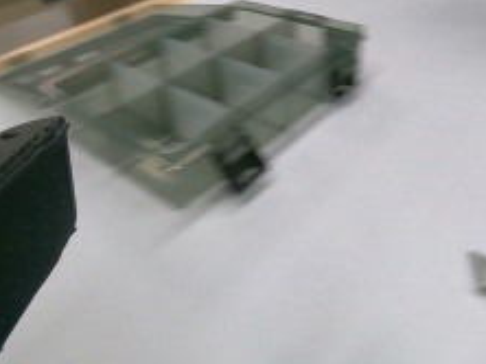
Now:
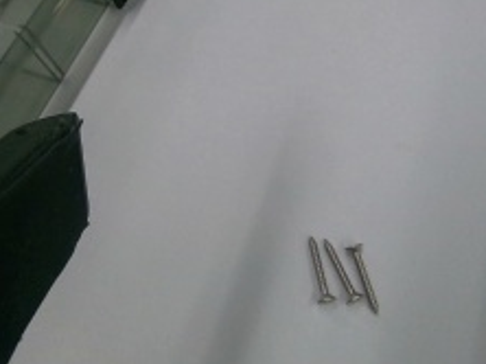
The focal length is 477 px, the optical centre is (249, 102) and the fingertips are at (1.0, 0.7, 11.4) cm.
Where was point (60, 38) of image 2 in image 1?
[286, 109]
